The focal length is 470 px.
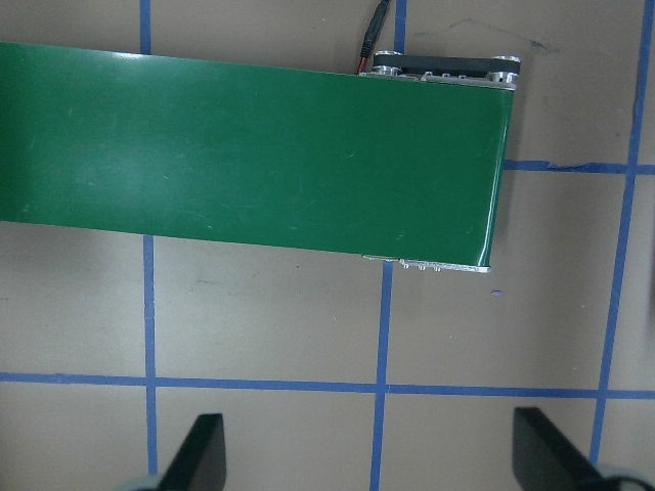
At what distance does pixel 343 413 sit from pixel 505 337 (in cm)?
19.0

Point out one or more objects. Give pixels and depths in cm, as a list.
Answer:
- belt (246,153): 40.2 cm

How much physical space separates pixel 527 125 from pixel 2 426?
633mm

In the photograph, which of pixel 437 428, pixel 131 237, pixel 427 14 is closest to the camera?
pixel 427 14

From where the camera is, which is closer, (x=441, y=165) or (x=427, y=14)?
(x=441, y=165)

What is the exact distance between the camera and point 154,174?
1.326 feet

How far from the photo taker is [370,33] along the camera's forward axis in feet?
1.448

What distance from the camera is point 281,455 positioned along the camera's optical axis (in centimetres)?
51.5

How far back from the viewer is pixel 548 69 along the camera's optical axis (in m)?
0.455

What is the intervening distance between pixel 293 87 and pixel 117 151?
0.523 feet

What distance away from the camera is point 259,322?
492 millimetres

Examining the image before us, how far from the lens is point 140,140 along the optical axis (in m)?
0.400

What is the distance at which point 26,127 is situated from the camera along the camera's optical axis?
1.311ft

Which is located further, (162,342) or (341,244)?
(162,342)

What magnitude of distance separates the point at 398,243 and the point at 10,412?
45.3cm

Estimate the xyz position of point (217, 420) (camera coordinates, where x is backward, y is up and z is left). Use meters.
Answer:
(-0.140, -0.053, 0.034)

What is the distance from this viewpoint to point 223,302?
19.22 inches

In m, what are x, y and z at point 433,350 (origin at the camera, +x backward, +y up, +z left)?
(-0.497, -0.114, -0.105)
